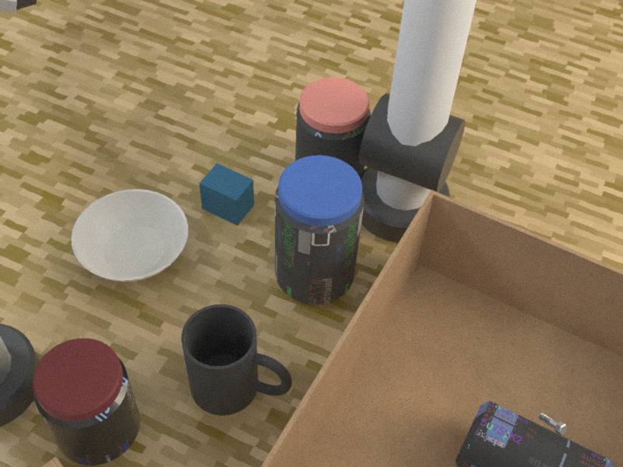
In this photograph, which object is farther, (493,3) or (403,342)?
(493,3)

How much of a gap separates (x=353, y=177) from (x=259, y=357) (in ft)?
0.623

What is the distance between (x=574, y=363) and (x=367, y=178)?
296 millimetres

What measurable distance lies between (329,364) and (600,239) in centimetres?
40.9

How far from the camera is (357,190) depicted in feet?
2.486

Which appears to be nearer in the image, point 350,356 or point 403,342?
point 350,356

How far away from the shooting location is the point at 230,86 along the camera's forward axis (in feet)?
3.452

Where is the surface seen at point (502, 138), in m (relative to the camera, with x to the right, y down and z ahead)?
(0.238, -0.118, 1.011)

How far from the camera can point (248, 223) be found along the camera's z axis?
0.916m

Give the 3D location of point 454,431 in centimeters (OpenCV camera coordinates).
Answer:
(13.5, 18.7, 76.8)

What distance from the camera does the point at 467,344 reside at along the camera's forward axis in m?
0.827

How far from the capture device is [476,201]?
0.948 meters

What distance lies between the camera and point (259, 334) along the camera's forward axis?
0.829 metres

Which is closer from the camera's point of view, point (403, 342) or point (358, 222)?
point (358, 222)

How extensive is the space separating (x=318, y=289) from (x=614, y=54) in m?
0.588

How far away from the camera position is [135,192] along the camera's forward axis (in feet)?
2.941

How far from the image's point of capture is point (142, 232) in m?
0.898
